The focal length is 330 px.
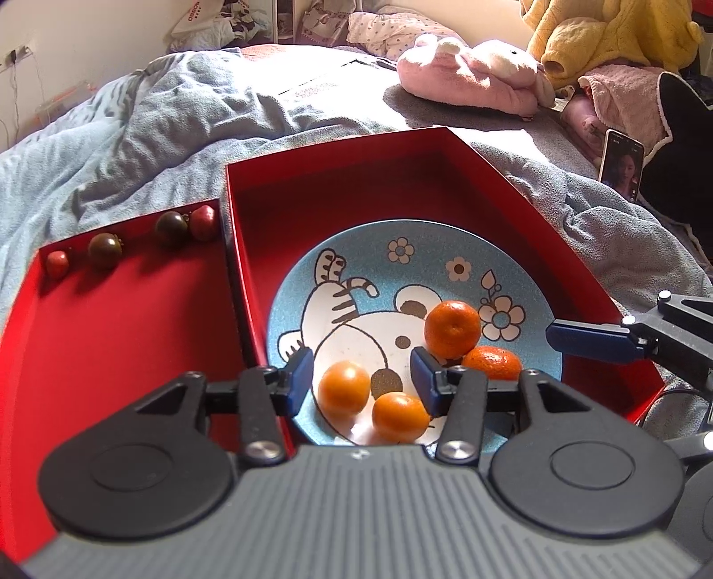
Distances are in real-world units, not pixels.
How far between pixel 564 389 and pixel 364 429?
13.4 cm

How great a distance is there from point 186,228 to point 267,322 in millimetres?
150

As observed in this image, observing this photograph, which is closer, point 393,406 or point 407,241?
point 393,406

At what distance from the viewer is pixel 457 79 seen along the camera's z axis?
59.5 cm

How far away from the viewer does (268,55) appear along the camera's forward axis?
1016 mm

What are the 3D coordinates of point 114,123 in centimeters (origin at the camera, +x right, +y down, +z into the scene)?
(-49.9, -30.6, 47.7)

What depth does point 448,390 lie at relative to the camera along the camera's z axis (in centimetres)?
10.1

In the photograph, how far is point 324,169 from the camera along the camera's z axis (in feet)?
1.012

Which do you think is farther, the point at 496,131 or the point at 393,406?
the point at 496,131

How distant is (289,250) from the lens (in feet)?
0.897

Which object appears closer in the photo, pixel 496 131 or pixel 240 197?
pixel 240 197

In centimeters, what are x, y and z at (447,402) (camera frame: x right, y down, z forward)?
(2.8, 4.1, 9.9)

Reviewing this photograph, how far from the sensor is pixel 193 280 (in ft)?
0.876

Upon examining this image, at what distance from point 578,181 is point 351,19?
1810 mm

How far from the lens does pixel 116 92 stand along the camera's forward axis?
0.677 meters

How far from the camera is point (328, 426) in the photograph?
0.589 feet

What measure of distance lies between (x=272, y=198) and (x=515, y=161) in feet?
0.948

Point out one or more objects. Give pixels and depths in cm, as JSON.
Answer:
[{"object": "pink plush toy", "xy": [472, 75], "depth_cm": 59.9}, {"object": "shallow red tray", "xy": [112, 338], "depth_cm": 21.4}, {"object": "deep red box", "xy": [339, 178], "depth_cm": 31.7}, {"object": "phone", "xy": [620, 166], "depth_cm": 37.4}, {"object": "blue cartoon plate", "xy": [512, 283], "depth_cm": 24.5}, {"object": "rumpled blue-grey blanket", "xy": [155, 132], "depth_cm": 36.3}]
